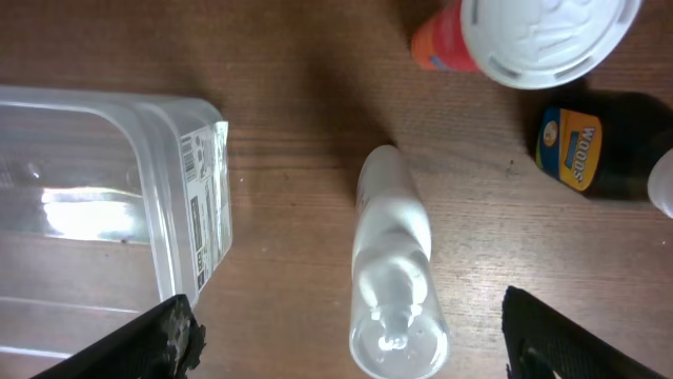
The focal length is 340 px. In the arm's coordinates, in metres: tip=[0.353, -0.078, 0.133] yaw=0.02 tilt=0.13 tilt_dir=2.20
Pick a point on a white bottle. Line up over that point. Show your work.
White bottle: pixel (398, 325)
Where the gripper would land: (351, 173)
Gap right in the image ≈ 0.020 m
Gap up in the image ≈ -0.009 m
Image right, in the arm's axes = (cos(yaw), sin(yaw)) = (cos(0.02), sin(0.02)) = (1.000, 0.020)
Image up, in the arm's axes = (-sin(yaw), cos(yaw)) = (-0.020, 1.000)
Move = gap right × image right + gap up × image up = 0.020 × (1.000, 0.020) + (-0.009) × (-0.020, 1.000) = (0.020, -0.009) m
New position = tip + move = (0.353, -0.078) + (0.020, -0.009) = (0.373, -0.087) m
Length of the move = √(0.020² + (-0.009)²) = 0.022 m
Lined up before the move (within 0.02 m)? 0.022 ≥ 0.02, so no
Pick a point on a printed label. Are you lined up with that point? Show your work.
Printed label: pixel (571, 132)
Where the gripper would land: (351, 173)
Gap right in the image ≈ 0.111 m
Gap up in the image ≈ 0.037 m
Image right, in the arm's axes = (cos(yaw), sin(yaw)) = (cos(0.02), sin(0.02)) = (1.000, 0.020)
Image up, in the arm's axes = (-sin(yaw), cos(yaw)) = (-0.020, 1.000)
Move = gap right × image right + gap up × image up = 0.111 × (1.000, 0.020) + 0.037 × (-0.020, 1.000) = (0.110, 0.039) m
New position = tip + move = (0.353, -0.078) + (0.110, 0.039) = (0.463, -0.039) m
Length of the move = √(0.110² + 0.039²) = 0.117 m
Lined up (within 0.02 m)? 0.117 ≥ 0.02, so no
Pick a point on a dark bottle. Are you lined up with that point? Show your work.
Dark bottle: pixel (606, 131)
Where the gripper would land: (351, 173)
Gap right in the image ≈ 0.113 m
Gap up in the image ≈ 0.041 m
Image right, in the arm's axes = (cos(yaw), sin(yaw)) = (cos(0.02), sin(0.02)) = (1.000, 0.020)
Image up, in the arm's axes = (-sin(yaw), cos(yaw)) = (-0.020, 1.000)
Move = gap right × image right + gap up × image up = 0.113 × (1.000, 0.020) + 0.041 × (-0.020, 1.000) = (0.112, 0.043) m
New position = tip + move = (0.353, -0.078) + (0.112, 0.043) = (0.465, -0.035) m
Length of the move = √(0.112² + 0.043²) = 0.120 m
Lined up (within 0.02 m)? 0.120 ≥ 0.02, so no
